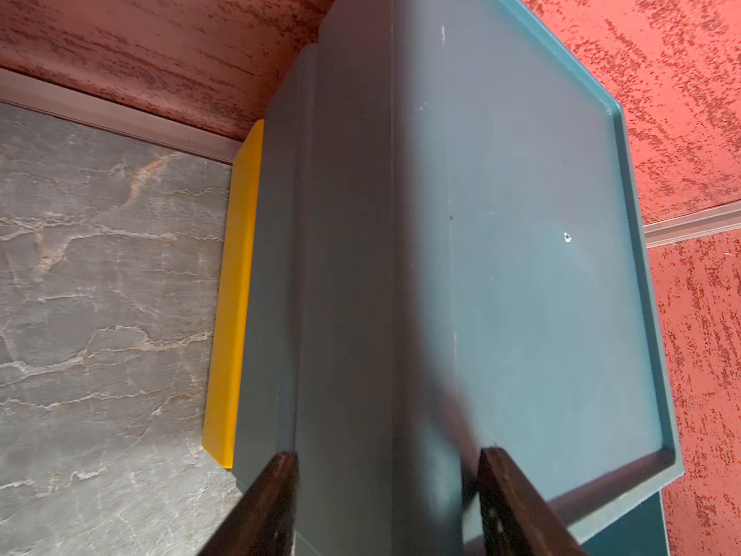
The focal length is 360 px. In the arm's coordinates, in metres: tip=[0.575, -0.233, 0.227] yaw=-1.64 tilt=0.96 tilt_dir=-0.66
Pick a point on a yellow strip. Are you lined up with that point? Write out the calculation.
Yellow strip: pixel (240, 225)
Spot straight below the gripper: (389, 466)
Error right in the image: about -0.006 m
Error up in the image: about 0.113 m
Image right, in the arm's axes = (cos(yaw), sin(yaw)) = (cos(-1.64), sin(-1.64)) = (-0.069, -0.998)
Image up, in the arm's axes = (-sin(yaw), cos(yaw)) = (0.998, -0.069)
Move = error right * image right + error up * image up = -0.006 * (-0.069, -0.998) + 0.113 * (0.998, -0.069) = (0.113, -0.002) m
Goal = tip + move = (0.575, -0.233) + (0.113, -0.002) = (0.688, -0.235) m
Distance to move = sqrt(0.113^2 + (-0.002)^2) = 0.113 m
Lined up (within 0.02 m)? 0.113 >= 0.02, so no
